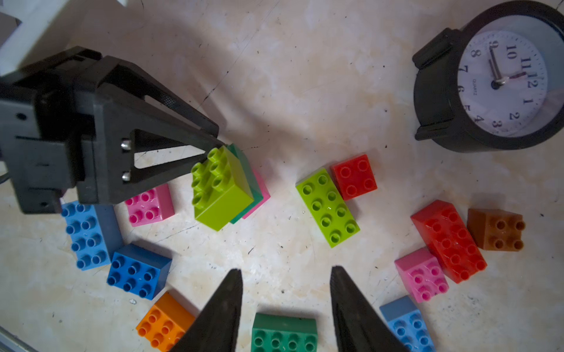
real length of the lime brick at (318, 191)? Report lengths in centimeters. Answer: 6.3 centimetres
Looking at the picture, what's the actual width of the red four-stud block at (353, 174)? Report lengths in centimeters. Answer: 3.2 centimetres
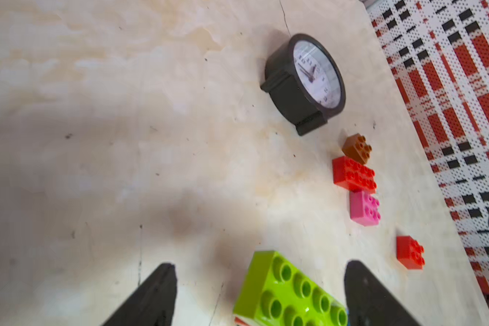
real length of the red block at (354, 176)? Report lengths in centimeters. Answer: 6.5 centimetres
